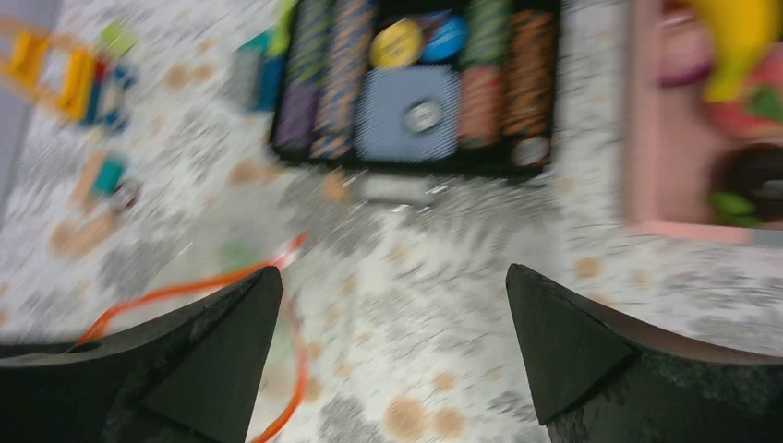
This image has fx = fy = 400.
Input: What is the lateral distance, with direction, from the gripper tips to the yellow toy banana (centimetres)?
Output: The horizontal offset in the image from the tool tip to the yellow toy banana is 25.4 cm to the right.
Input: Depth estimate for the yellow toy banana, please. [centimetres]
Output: From where the picture was taken, the yellow toy banana is about 29.0 cm away.
